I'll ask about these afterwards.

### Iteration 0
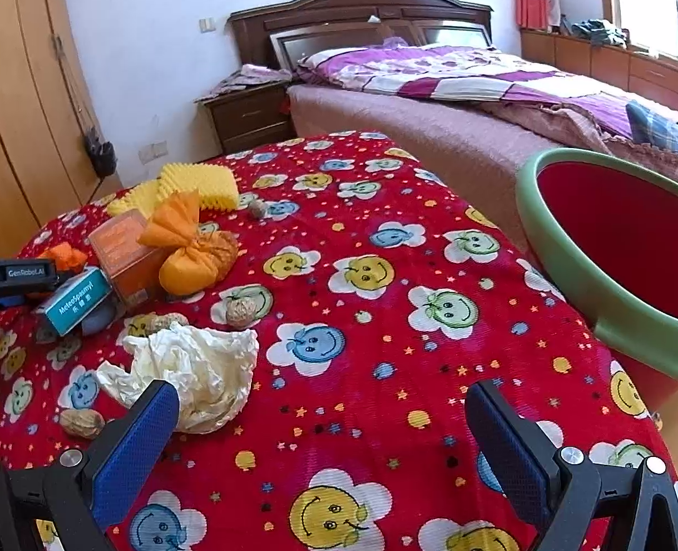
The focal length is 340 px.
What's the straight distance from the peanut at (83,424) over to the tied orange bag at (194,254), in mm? 127
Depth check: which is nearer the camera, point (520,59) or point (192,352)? point (192,352)

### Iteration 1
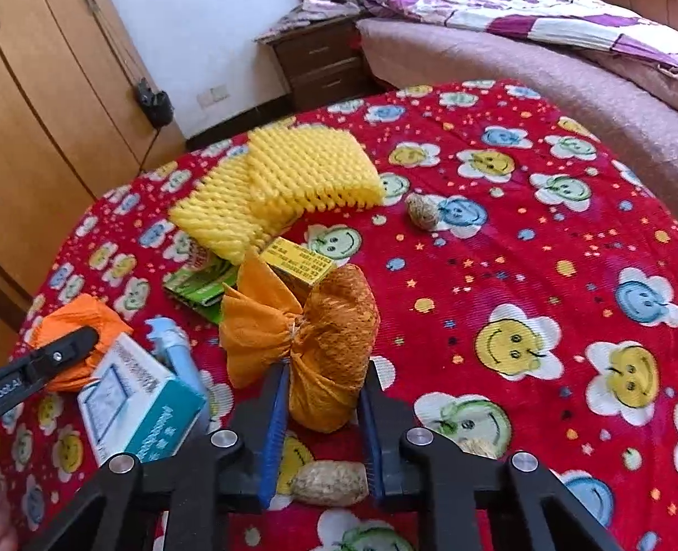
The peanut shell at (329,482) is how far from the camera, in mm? 100
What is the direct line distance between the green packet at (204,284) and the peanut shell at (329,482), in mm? 132

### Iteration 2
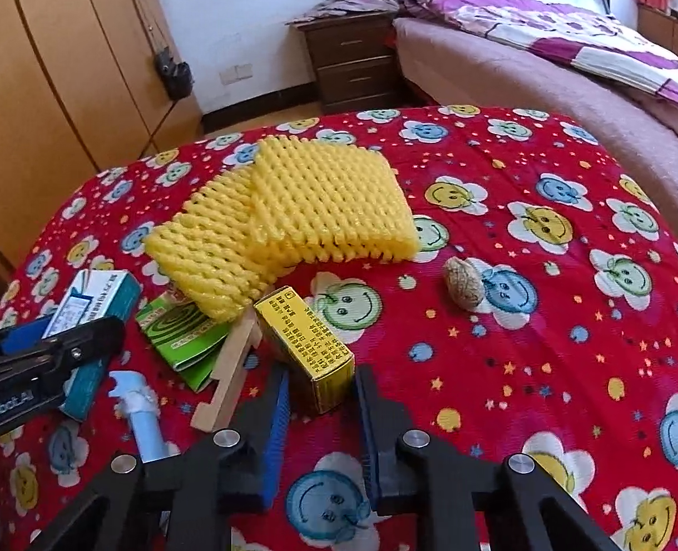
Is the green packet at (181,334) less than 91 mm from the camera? Nope.
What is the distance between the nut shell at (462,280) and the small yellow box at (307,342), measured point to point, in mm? 71
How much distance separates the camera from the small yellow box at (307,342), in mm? 113
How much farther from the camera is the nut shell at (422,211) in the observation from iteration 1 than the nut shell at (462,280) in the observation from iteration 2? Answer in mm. 38
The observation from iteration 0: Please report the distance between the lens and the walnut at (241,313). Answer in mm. 183

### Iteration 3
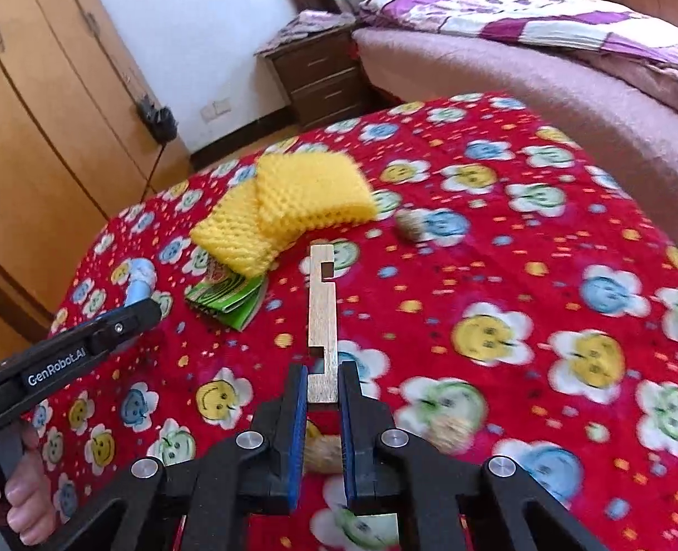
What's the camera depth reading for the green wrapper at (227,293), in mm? 218

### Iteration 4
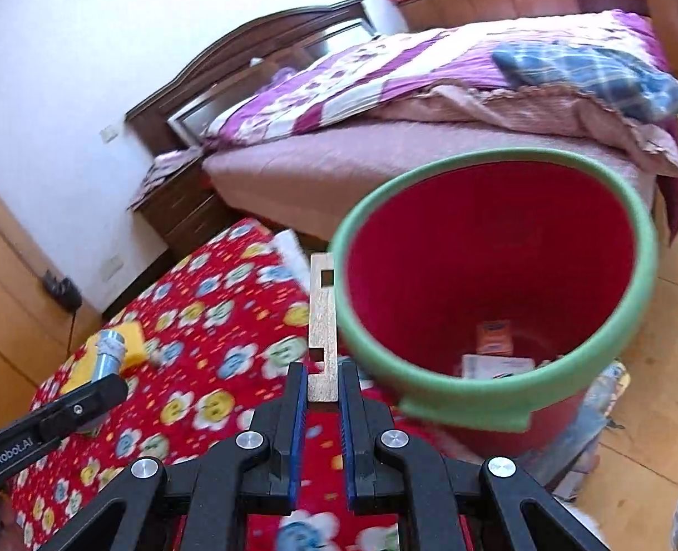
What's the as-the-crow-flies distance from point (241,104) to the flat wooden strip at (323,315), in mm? 1835
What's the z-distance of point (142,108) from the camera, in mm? 1638
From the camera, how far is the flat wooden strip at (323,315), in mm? 139
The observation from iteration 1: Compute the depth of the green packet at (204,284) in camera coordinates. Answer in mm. 188
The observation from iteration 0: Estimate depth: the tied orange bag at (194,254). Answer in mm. 209
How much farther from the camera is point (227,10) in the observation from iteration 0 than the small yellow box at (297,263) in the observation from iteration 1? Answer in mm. 1327
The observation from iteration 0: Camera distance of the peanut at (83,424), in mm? 130
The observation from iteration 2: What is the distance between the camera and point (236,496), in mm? 59
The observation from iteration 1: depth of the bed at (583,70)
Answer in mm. 530
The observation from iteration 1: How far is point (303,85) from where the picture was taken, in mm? 1470
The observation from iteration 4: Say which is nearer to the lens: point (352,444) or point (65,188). point (352,444)
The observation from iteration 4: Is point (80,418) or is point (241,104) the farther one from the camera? point (241,104)
